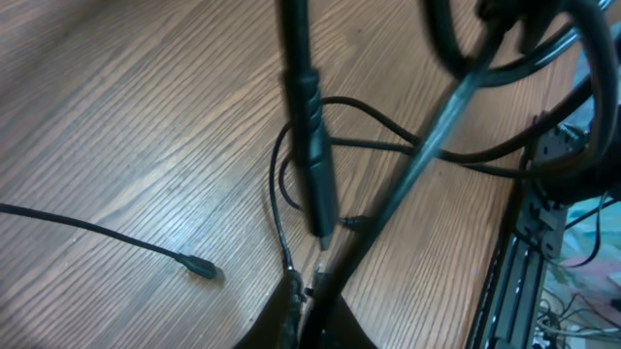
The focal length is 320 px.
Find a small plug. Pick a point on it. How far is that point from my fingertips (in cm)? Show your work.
Where the fingertips would meet: pixel (308, 286), depth: about 9.5 cm
Small plug: pixel (201, 267), depth: about 27.8 cm
Ahead = object depth - fingertip depth = 27.8 - 9.5 = 18.3 cm
Right of the fingertips: about -9.6 cm
Down from the fingertips: about 4.8 cm
Total distance = sqrt(ahead^2 + right^2 + down^2) = sqrt(18.3^2 + (-9.6)^2 + 4.8^2) = 21.2 cm
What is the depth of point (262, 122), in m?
0.355
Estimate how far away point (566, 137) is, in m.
0.474
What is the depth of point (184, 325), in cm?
25.9
